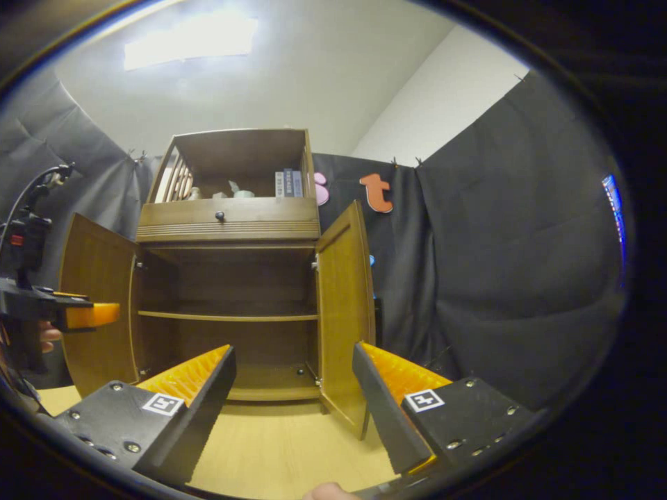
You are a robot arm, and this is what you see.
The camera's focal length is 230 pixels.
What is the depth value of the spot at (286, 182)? 36.5 inches
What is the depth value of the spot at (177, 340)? 25.1 inches
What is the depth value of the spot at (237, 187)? 32.7 inches
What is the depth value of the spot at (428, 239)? 48.5 inches
